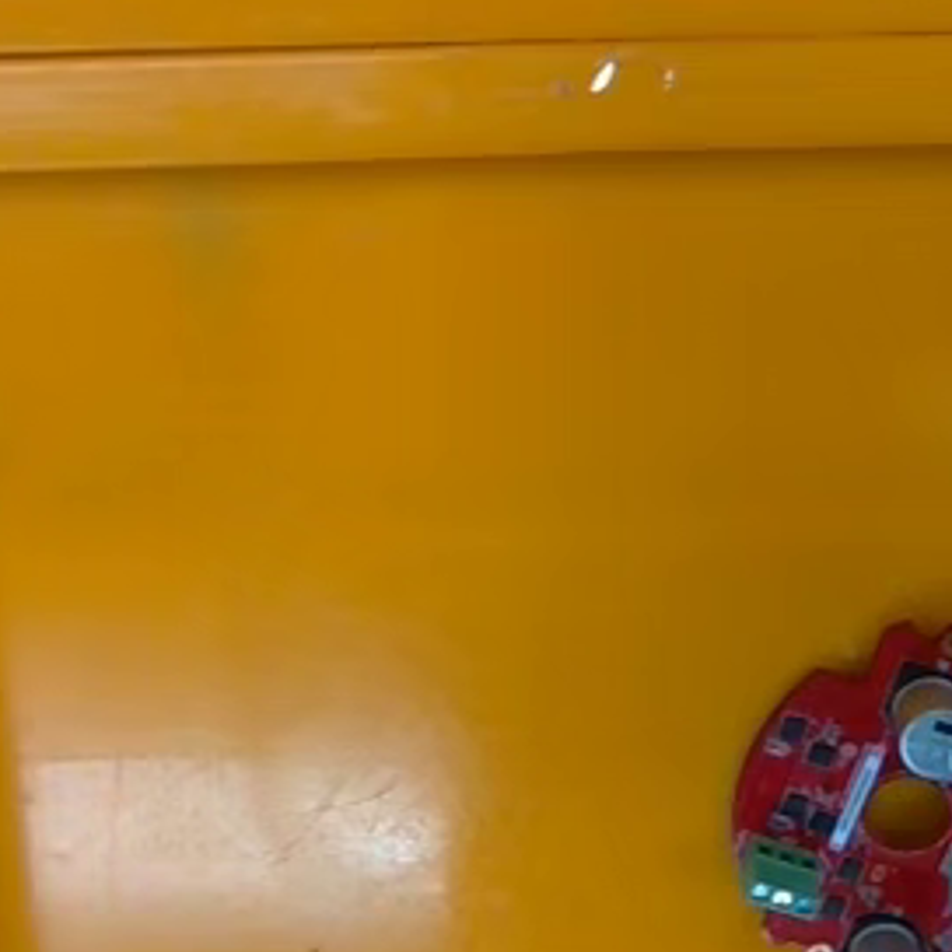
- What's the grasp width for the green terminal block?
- 0.018 m
